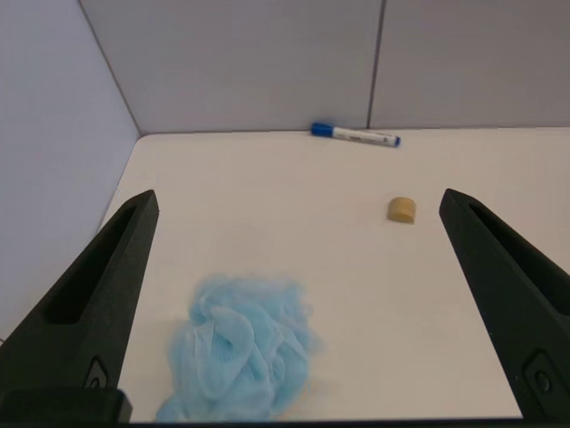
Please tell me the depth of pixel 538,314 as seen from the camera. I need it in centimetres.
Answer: Its depth is about 8.0 cm.
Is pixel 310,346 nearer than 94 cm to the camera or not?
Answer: Yep.
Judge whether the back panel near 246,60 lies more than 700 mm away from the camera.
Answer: Nope.
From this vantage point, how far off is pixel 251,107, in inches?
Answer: Its depth is about 25.0 in.
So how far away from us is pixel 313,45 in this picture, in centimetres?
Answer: It's roughly 53.8 cm from the lens.
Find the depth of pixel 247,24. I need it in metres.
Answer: 0.518 m or so.
